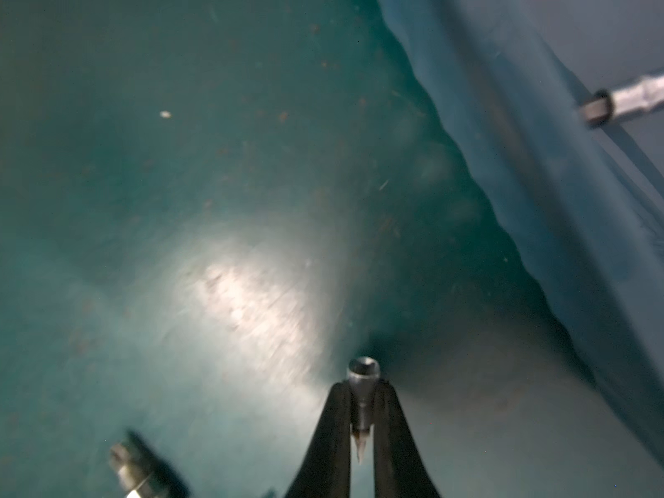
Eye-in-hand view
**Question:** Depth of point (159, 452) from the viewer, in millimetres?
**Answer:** 127 mm

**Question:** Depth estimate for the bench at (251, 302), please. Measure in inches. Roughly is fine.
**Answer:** 4 in

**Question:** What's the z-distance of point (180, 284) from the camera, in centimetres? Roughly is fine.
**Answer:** 11 cm

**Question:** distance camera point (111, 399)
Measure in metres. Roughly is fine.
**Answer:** 0.13 m

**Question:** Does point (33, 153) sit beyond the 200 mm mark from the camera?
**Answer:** no

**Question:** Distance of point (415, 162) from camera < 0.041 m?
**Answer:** no

